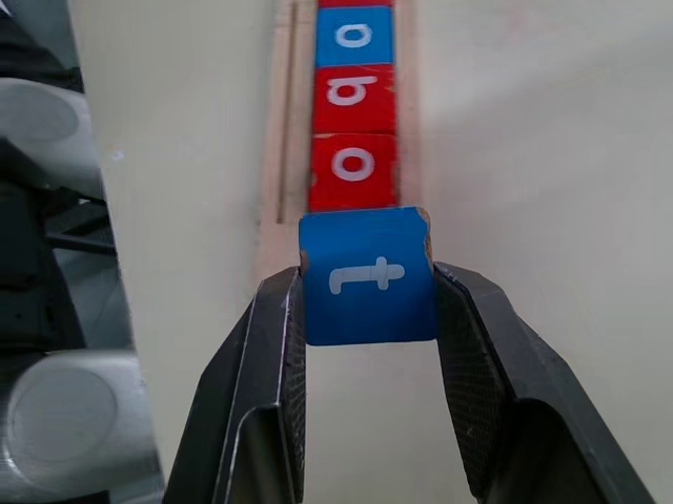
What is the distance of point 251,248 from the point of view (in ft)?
0.519

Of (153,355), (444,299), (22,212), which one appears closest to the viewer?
(444,299)

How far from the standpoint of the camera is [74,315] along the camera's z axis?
1.111ft

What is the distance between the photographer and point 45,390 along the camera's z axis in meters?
0.258

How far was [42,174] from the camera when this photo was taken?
342 mm

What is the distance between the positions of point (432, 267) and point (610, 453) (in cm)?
5.1

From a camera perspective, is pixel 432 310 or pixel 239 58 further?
pixel 239 58

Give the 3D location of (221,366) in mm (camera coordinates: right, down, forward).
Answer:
(-17, 18, 65)

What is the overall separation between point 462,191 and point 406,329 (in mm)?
79

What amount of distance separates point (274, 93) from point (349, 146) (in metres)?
0.043

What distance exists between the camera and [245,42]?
18.9 cm

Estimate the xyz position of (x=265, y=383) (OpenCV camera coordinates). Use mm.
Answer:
(-10, 20, 61)

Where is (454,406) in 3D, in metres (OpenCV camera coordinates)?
(0.024, 0.030, 0.080)

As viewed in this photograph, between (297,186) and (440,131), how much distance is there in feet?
0.198

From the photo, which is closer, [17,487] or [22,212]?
[17,487]

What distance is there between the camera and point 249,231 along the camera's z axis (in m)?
0.160

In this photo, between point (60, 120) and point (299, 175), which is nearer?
point (299, 175)

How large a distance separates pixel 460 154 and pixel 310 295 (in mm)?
96

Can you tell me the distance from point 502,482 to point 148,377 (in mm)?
127

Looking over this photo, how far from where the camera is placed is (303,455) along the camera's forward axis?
7.3cm

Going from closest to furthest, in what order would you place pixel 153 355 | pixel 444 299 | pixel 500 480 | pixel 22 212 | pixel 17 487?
pixel 500 480 < pixel 444 299 < pixel 153 355 < pixel 17 487 < pixel 22 212

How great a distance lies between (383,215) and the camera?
0.102 metres

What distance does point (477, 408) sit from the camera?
2.63 inches
